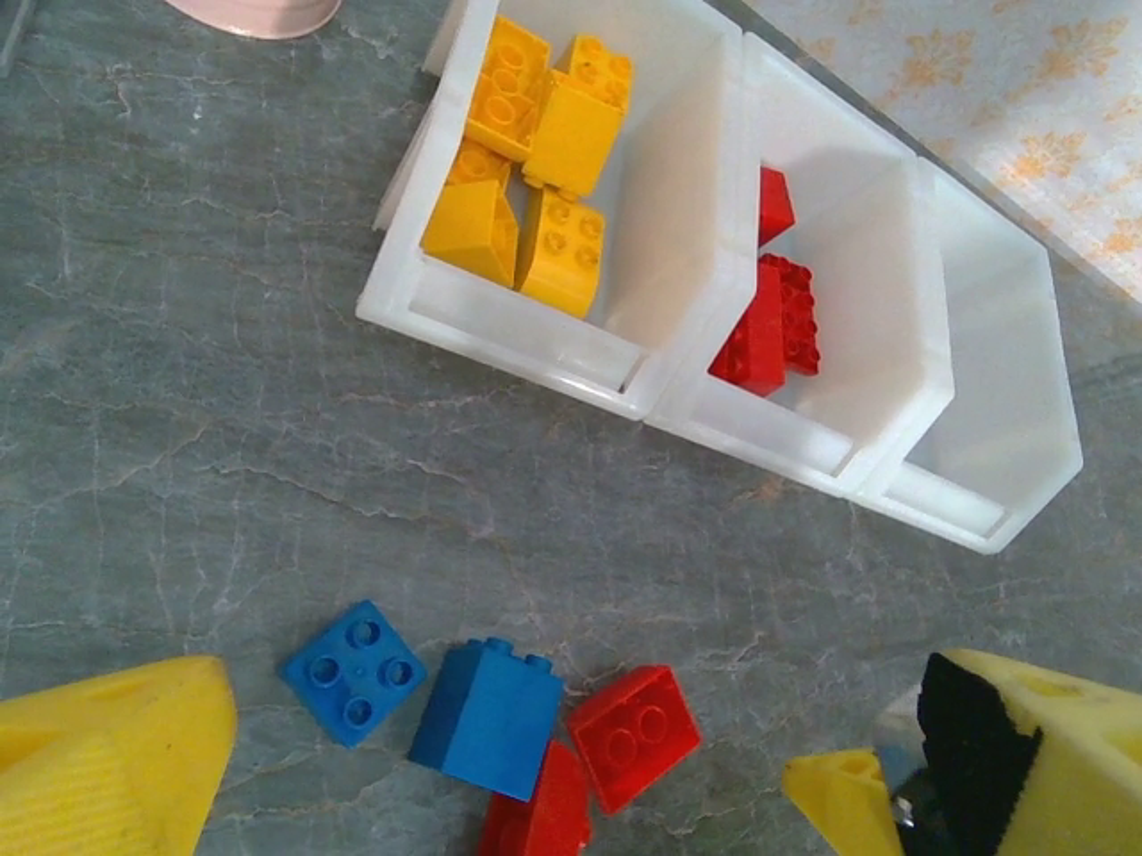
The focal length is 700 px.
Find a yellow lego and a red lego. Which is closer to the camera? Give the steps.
Yellow lego: at (561, 241), depth ~ 29.6 cm
Red lego: at (632, 730), depth ~ 25.3 cm
Depths: 25.3 < 29.6
Answer: red lego
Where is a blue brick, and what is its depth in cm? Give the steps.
Position in the image: (354, 669)
Edge pixels: (322, 633), (387, 713)
Size in pixels = sqrt((387 - 322)**2 + (713 - 633)**2) = 103 px
Physical size ~ 3.2 cm
Depth = focal length * physical size / size in pixels = 700 * 3.2 / 103 = 21.7 cm
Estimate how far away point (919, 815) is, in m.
0.161
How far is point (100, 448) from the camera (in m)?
0.213
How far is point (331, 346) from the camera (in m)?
0.259
